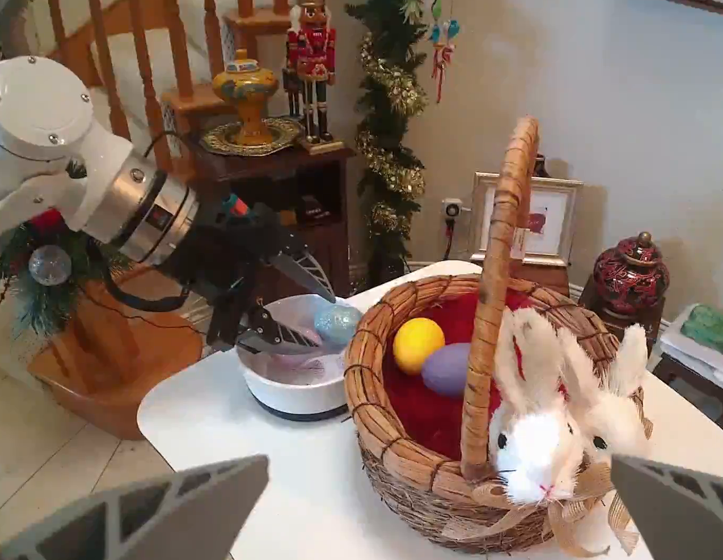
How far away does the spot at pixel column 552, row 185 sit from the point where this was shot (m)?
1.46 m, roughly.
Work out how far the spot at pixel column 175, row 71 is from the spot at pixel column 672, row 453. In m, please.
Roughly 1.41 m in a straight line.
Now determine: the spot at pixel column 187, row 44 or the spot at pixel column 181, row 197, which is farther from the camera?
The spot at pixel column 187, row 44, it's more distant.
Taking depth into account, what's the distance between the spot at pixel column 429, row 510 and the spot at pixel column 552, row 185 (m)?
Looks like 1.31 m.
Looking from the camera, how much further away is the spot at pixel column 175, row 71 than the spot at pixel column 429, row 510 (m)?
By about 1.04 m.
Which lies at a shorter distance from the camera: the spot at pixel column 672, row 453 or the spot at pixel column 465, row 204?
The spot at pixel column 672, row 453 is the nearer one.
